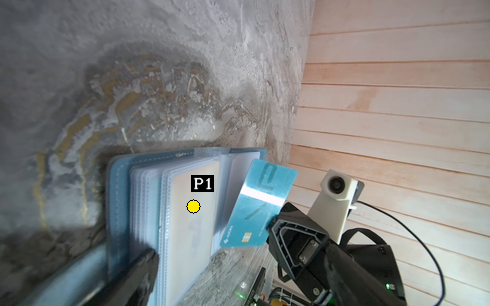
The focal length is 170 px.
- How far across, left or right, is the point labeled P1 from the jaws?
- In the left-right direction, the point labeled P1 is displaced from the claw by 3.1 cm left.
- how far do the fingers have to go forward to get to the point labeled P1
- Counting only the direction the gripper points, the point labeled P1 is ahead of the jaw tips by 3.1 cm.
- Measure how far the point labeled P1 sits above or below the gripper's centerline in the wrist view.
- Seen from the wrist camera, the point labeled P1 sits off the gripper axis vertically, at 0.6 cm up.
